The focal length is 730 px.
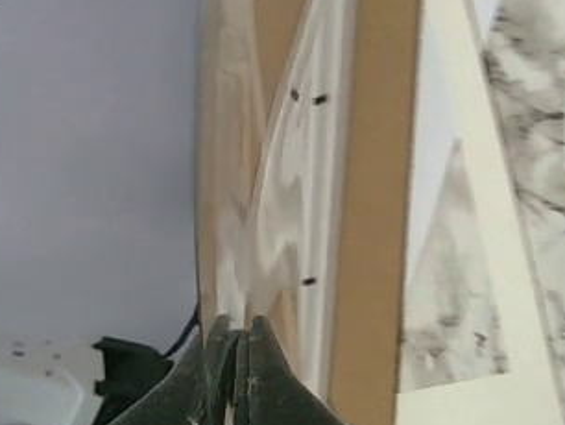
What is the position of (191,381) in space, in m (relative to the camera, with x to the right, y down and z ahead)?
(-0.013, 0.024, 0.103)

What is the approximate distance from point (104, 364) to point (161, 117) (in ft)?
1.044

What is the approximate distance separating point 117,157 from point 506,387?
620 millimetres

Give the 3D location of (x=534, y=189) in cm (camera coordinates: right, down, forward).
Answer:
(8.0, -0.7, 22.9)

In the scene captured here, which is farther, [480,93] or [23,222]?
[23,222]

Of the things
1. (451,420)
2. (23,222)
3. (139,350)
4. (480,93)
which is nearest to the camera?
(480,93)

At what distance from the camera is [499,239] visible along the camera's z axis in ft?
0.823

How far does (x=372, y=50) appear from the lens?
1.133 ft

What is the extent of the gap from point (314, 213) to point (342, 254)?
28 millimetres

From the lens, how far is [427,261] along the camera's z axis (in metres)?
0.304

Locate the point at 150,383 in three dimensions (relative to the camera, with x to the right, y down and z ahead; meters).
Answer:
(-0.105, 0.135, 0.568)

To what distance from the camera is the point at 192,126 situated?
805 mm

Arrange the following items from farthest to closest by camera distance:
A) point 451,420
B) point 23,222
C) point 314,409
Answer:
point 23,222
point 451,420
point 314,409

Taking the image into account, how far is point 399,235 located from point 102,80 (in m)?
0.513

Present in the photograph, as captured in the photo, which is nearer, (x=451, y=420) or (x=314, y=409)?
(x=314, y=409)

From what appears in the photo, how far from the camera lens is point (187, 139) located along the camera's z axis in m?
0.811

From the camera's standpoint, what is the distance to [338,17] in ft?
1.182

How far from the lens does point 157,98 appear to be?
0.780 m

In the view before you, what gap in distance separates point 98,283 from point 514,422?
69.2 cm

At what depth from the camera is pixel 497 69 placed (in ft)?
0.804

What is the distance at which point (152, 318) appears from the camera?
911 mm

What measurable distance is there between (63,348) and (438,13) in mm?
403

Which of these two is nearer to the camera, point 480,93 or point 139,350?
point 480,93
